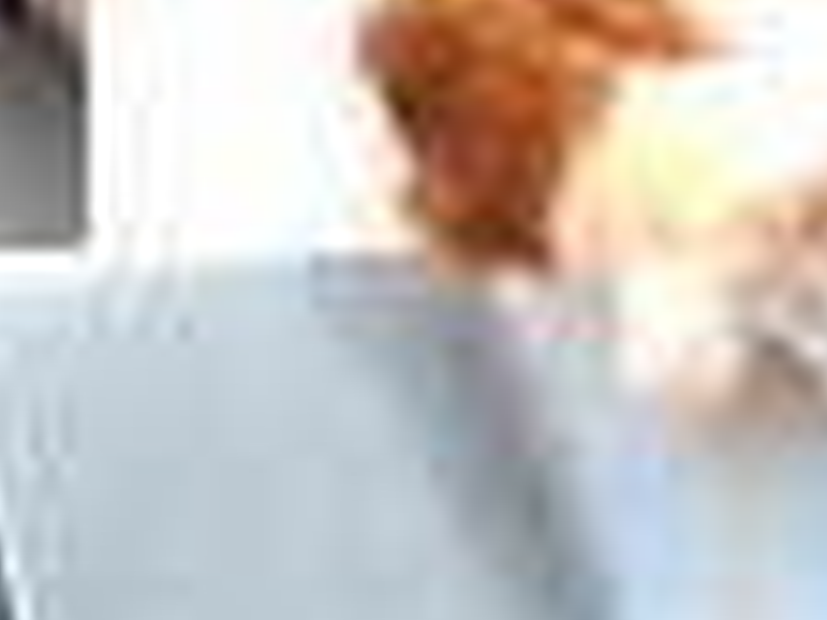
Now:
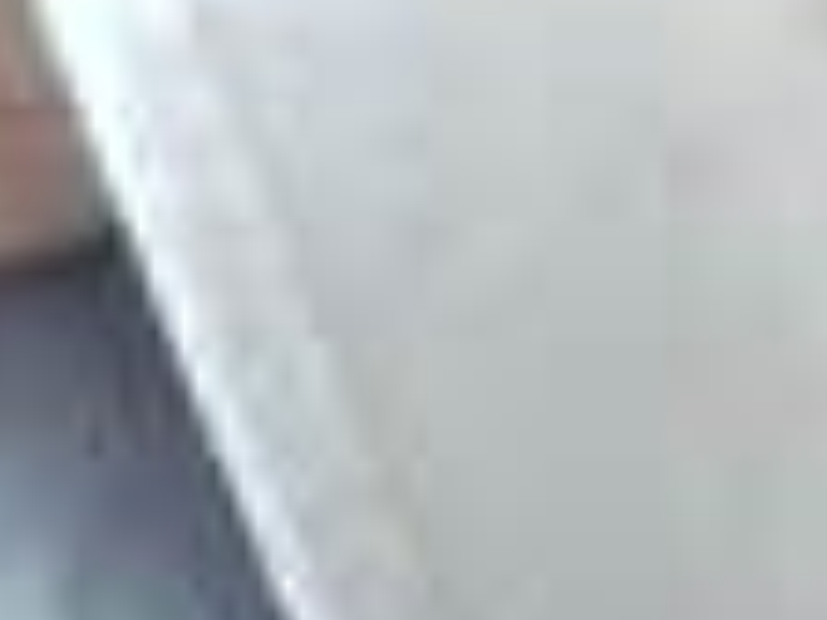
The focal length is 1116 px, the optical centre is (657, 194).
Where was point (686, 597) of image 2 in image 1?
[166, 578]
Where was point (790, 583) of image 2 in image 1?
[231, 589]
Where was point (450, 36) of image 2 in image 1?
[91, 340]
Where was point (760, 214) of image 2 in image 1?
[249, 425]
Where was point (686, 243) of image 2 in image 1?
[199, 433]
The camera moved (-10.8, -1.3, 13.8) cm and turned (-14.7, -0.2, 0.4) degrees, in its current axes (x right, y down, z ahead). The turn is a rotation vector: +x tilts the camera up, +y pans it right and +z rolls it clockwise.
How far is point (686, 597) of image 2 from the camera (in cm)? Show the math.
In image 1: (166, 578)
Lens distortion: too large to triangulate
Depth by eye ≈ 10.0 cm
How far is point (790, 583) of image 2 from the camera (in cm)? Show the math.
In image 1: (231, 589)
Lens distortion: too large to triangulate
Depth by eye ≈ 11.1 cm
